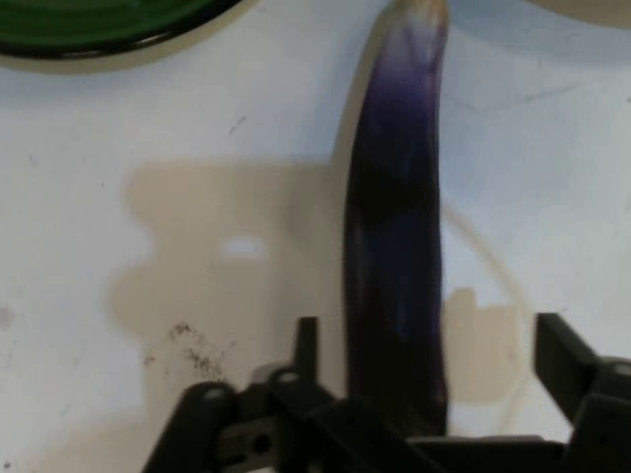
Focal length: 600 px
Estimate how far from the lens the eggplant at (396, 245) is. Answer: about 23.1 cm
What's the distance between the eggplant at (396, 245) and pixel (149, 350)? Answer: about 10.8 cm
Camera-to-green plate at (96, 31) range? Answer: about 22.5 cm
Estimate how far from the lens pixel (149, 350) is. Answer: about 24.4 cm
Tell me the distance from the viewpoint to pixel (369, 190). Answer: about 23.2 cm
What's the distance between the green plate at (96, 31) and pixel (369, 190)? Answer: about 11.7 cm
